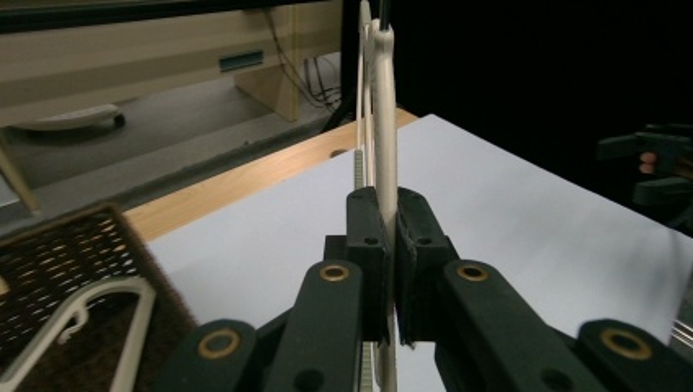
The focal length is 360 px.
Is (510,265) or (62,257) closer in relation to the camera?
(62,257)

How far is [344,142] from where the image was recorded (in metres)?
0.685

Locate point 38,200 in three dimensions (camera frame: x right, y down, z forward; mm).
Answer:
(-1123, 14, 1280)

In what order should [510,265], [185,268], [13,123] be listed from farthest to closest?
[13,123]
[510,265]
[185,268]

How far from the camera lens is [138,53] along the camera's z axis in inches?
49.19

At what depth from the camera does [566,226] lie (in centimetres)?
53.0

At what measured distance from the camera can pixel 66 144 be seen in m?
1.558

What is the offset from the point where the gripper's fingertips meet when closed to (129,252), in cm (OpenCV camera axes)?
(-22.2, 4.8, 23.2)

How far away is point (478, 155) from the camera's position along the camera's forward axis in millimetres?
662

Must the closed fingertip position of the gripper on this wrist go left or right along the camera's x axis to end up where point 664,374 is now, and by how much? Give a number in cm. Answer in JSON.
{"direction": "right", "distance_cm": 3.4}

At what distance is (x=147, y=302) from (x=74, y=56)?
1.168 meters

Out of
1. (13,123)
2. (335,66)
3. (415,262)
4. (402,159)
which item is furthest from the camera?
(335,66)

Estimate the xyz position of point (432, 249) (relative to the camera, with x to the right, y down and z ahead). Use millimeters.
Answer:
(19, 12, 78)

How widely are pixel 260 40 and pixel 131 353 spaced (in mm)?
1500

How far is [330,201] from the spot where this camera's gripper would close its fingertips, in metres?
0.414

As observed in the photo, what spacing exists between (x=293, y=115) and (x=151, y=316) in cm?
162.8

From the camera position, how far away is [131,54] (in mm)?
1240

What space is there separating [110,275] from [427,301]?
37.6cm

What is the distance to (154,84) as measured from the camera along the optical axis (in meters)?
1.347

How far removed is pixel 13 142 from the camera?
5.018ft

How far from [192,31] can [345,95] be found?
2.299 ft

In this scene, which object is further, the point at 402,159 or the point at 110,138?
the point at 110,138

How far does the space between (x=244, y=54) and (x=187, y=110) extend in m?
0.550

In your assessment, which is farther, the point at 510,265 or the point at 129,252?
the point at 510,265

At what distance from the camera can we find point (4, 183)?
1139 mm

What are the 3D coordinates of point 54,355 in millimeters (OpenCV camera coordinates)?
(-266, 145, 320)

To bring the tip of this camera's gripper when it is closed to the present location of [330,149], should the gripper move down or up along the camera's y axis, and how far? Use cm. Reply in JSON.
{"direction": "up", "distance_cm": 9.5}
